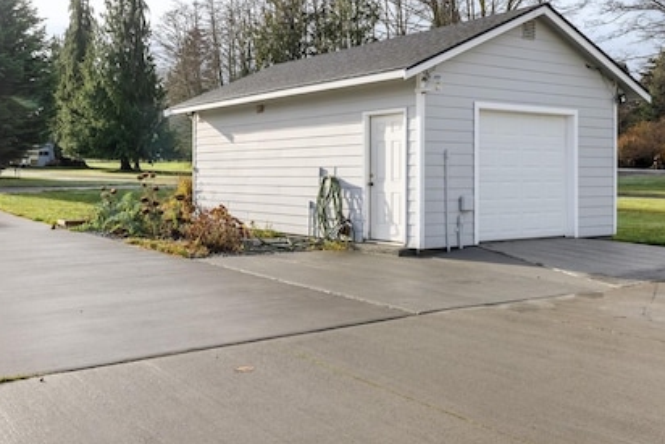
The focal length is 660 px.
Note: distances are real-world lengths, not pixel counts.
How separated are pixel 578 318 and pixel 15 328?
4.66 meters

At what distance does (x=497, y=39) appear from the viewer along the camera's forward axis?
412 inches

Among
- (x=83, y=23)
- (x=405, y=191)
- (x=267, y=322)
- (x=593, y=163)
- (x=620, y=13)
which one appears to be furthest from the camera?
(x=83, y=23)

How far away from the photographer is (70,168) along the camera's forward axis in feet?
163

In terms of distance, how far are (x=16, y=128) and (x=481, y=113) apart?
88.8 ft

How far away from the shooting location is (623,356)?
4.81 metres

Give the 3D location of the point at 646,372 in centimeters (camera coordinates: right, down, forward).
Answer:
(195, 93, 446)

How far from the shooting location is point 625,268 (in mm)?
8807

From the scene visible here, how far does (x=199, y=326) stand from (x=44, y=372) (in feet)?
4.65

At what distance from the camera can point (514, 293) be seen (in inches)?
279

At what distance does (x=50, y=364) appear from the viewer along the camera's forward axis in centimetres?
422

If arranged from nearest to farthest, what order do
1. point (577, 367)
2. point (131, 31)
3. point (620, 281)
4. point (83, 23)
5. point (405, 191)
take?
point (577, 367)
point (620, 281)
point (405, 191)
point (131, 31)
point (83, 23)

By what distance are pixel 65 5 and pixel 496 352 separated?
4888cm

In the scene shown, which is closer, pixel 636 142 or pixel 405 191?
pixel 405 191

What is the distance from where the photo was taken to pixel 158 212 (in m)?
11.4

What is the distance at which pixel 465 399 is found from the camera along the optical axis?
3.81 meters

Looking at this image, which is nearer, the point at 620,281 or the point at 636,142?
the point at 620,281

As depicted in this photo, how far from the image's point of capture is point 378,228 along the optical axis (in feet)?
33.9

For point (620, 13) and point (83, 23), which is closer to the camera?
point (620, 13)

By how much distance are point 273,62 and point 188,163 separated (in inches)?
697

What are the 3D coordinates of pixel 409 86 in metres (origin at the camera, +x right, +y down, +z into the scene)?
(1.10, -1.96, 9.66)

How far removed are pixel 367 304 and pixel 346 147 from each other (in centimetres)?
481

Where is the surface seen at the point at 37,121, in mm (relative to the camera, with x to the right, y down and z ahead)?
(-14897, -5046, 32113)
